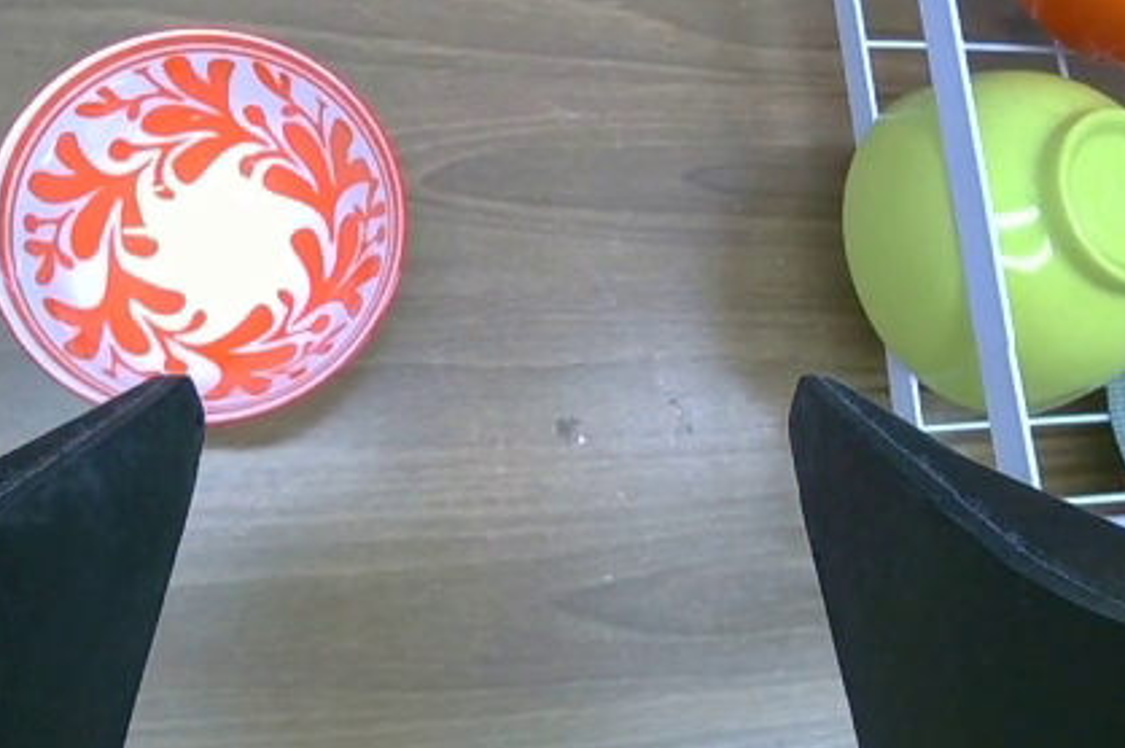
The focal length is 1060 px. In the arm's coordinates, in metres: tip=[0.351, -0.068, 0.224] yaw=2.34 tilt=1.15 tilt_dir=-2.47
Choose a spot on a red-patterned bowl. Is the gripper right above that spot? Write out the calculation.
Red-patterned bowl: at (197, 216)
Spot straight below the gripper: (392, 490)
Gap right in the picture ≈ -0.065 m
Gap up in the picture ≈ 0.084 m
Picture right, in the arm's axes = (cos(yaw), sin(yaw)) = (cos(2.34), sin(2.34)) = (-0.696, 0.718)
Picture up, in the arm's axes = (-sin(yaw), cos(yaw)) = (-0.718, -0.696)
Move = gap right * picture right + gap up * picture up = -0.065 * (-0.696, 0.718) + 0.084 * (-0.718, -0.696) = (-0.015, -0.105) m
Target = tip + move = (0.351, -0.068) + (-0.015, -0.105) = (0.336, -0.173) m
Distance to move = sqrt((-0.015)^2 + (-0.105)^2) = 0.106 m
Lined up (within 0.02 m)? 0.106 >= 0.02, so no
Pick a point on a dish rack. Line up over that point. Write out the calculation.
Dish rack: at (927, 14)
Spot straight below the gripper: (392, 490)
Gap right in the picture ≈ 0.142 m
Gap up in the picture ≈ 0.128 m
Picture right, in the arm's axes = (cos(yaw), sin(yaw)) = (cos(2.34), sin(2.34)) = (-0.696, 0.718)
Picture up, in the arm's axes = (-sin(yaw), cos(yaw)) = (-0.718, -0.696)
Move = gap right * picture right + gap up * picture up = 0.142 * (-0.696, 0.718) + 0.128 * (-0.718, -0.696) = (-0.191, 0.013) m
Target = tip + move = (0.351, -0.068) + (-0.191, 0.013) = (0.160, -0.055) m
Distance to move = sqrt((-0.191)^2 + 0.013^2) = 0.191 m
Lined up before moving (within 0.02 m)? 0.191 >= 0.02, so no
